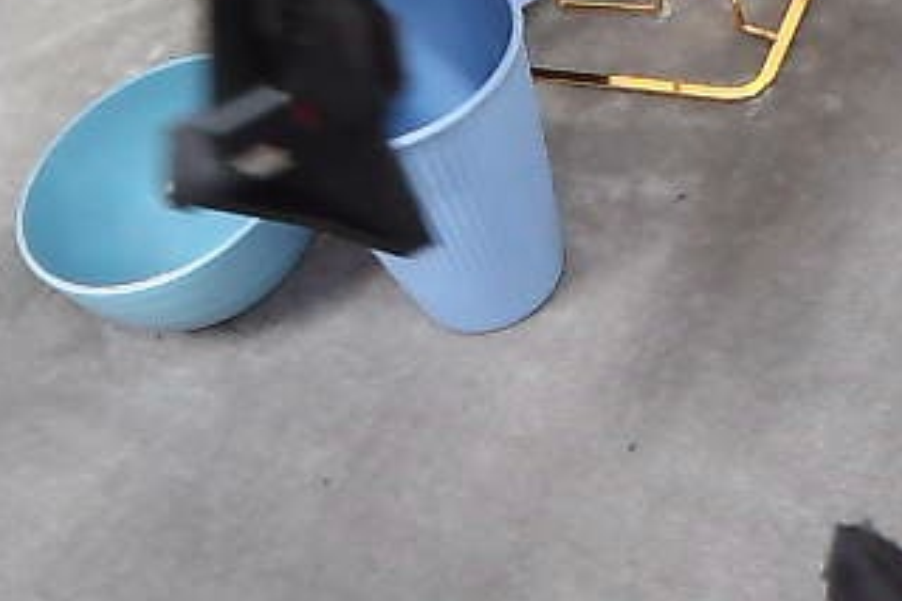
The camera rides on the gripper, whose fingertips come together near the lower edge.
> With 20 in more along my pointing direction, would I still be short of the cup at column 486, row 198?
no
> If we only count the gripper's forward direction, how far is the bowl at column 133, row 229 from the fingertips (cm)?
38.0 cm
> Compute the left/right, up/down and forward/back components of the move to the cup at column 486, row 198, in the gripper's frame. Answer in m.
right 0.028 m, then down 0.048 m, then forward 0.264 m
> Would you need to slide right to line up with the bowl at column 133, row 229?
no
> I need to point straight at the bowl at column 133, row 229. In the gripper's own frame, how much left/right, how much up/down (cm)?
left 10.5 cm, then down 9.9 cm
